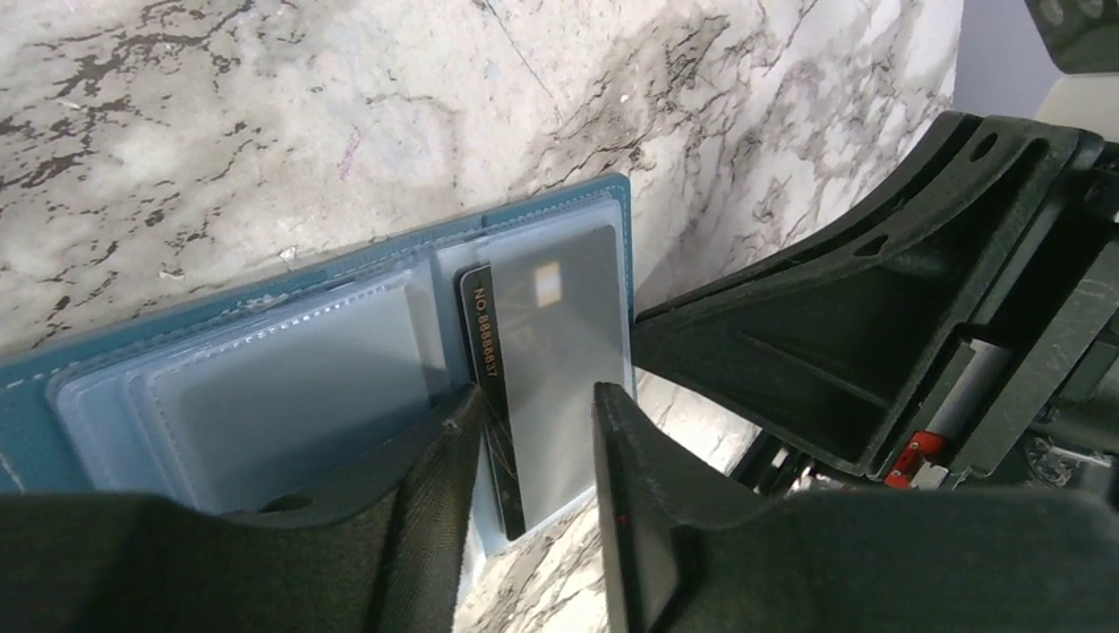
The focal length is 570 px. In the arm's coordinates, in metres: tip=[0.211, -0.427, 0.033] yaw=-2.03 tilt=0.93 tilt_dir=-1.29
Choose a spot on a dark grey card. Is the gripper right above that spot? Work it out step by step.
Dark grey card: at (556, 330)
Going straight down, the gripper lands at: (503, 380)
Error right in the image ≈ 0.021 m
Error up in the image ≈ 0.010 m
Image right, in the arm's axes = (cos(yaw), sin(yaw)) = (cos(-2.03), sin(-2.03)) = (-0.443, -0.896)
Image up, in the arm's axes = (-sin(yaw), cos(yaw)) = (0.896, -0.443)
Move = error right × image right + error up × image up = 0.021 × (-0.443, -0.896) + 0.010 × (0.896, -0.443) = (0.000, -0.023) m
Goal = tip + move = (0.211, -0.427) + (0.000, -0.023) = (0.211, -0.450) m
Length of the move = √(0.000² + (-0.023)²) = 0.023 m
Lined up (within 0.02 m)? 0.023 ≥ 0.02, so no
